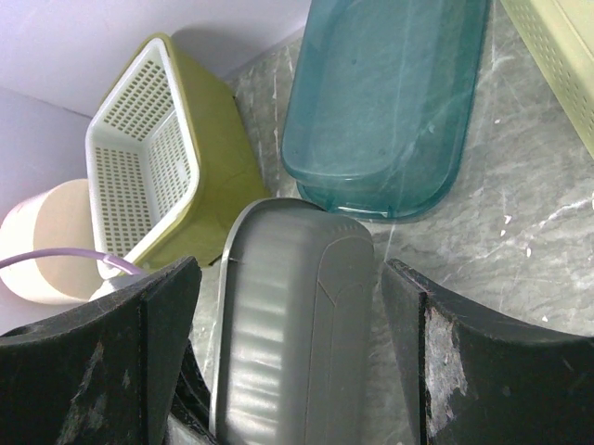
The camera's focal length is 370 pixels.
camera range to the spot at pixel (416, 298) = 4.2 inches.
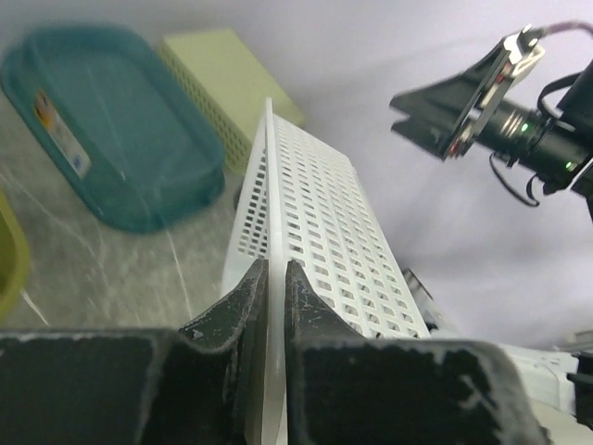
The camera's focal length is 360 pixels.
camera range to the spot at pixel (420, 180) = 31.2 inches.
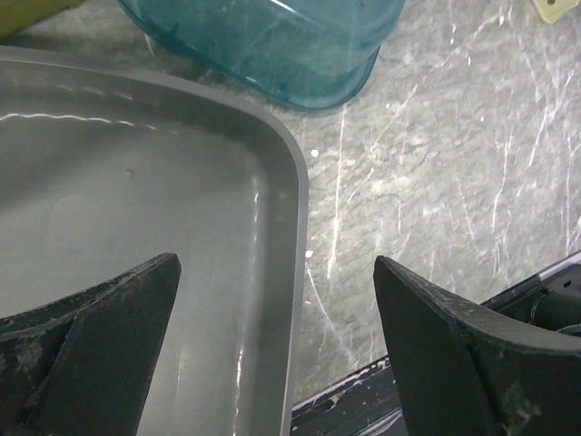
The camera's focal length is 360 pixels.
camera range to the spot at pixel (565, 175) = 18.6 inches.
